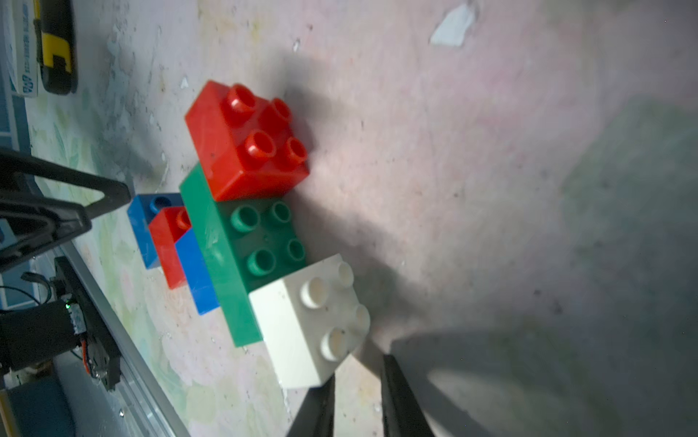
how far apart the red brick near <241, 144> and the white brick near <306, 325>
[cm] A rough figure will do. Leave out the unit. 6
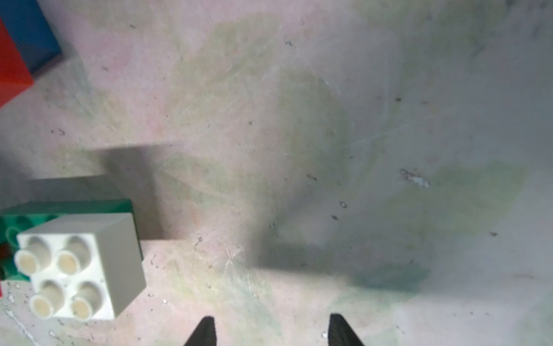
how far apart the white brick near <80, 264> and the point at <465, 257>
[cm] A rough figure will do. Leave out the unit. 14
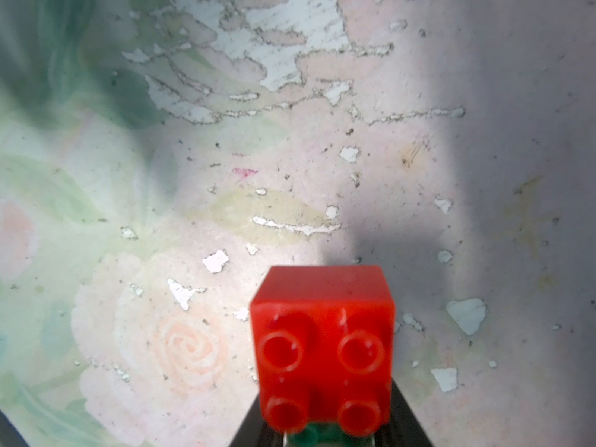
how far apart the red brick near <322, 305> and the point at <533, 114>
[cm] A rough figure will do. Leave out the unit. 13
